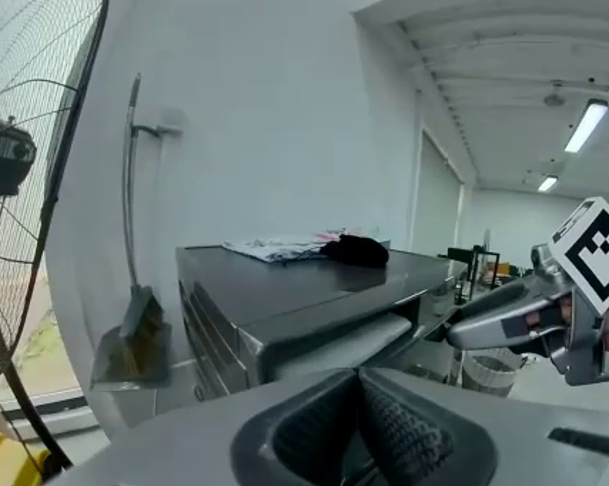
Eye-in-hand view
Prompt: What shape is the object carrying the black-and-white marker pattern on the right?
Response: Cube-like, with flat square faces.

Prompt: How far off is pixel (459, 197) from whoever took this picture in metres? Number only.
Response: 4.561

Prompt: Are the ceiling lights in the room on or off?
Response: The ceiling lights are on.

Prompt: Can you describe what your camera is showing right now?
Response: I see a dark cabinet with cloth items on top against a white wall, a long-handled broom and dustpan to the left, gripper fingers at the bottom, and another metallic device with a black-and-white marker on the right.

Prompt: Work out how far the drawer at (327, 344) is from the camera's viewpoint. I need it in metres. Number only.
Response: 0.174

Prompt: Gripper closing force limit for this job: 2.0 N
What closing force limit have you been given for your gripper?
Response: 2.0 N

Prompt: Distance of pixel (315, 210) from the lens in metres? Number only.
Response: 1.215

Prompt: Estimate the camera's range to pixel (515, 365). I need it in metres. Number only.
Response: 0.904

